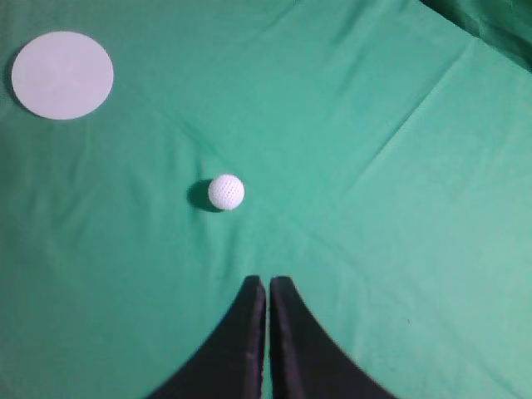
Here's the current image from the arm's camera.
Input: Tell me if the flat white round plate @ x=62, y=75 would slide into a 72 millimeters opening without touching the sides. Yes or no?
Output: no
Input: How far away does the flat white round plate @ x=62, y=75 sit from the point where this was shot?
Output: about 20.9 inches
